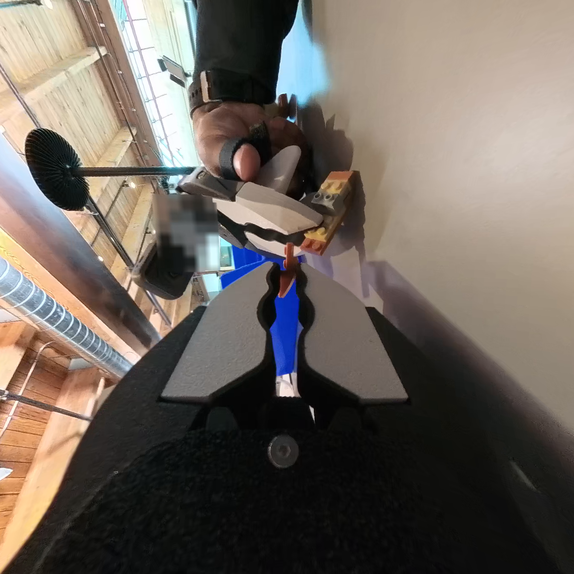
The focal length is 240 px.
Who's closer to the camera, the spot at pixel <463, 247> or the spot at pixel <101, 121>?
the spot at pixel <463, 247>

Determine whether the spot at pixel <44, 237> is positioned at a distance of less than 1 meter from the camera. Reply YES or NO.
NO

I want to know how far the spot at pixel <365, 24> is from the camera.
0.12 meters

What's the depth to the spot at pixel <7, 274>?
1.75 meters

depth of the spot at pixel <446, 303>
0.08 meters

